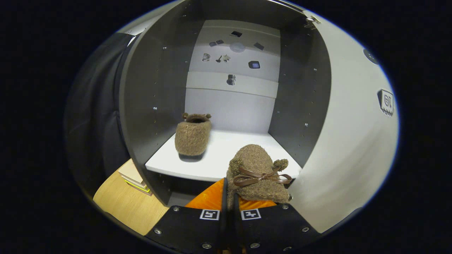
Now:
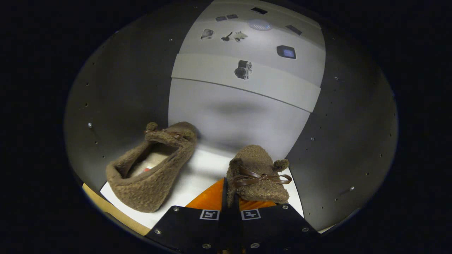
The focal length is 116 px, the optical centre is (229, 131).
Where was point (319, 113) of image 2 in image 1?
[280, 97]
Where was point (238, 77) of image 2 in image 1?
[229, 84]
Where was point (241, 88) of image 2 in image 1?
[231, 90]
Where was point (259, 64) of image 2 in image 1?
[239, 75]
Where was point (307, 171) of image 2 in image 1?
[282, 131]
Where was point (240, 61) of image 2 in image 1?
[228, 75]
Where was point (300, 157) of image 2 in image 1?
[276, 126]
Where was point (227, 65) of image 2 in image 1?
[221, 78]
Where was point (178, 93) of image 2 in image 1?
[192, 97]
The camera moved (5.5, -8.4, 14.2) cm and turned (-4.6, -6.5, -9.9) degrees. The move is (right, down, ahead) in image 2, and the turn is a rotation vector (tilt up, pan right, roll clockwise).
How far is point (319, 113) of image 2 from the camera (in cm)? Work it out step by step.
In image 1: (280, 97)
Lens distortion: too large to triangulate
Depth ≈ 17.9 cm
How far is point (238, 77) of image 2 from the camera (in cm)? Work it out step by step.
In image 1: (229, 84)
Lens distortion: too large to triangulate
Depth ≈ 20.3 cm
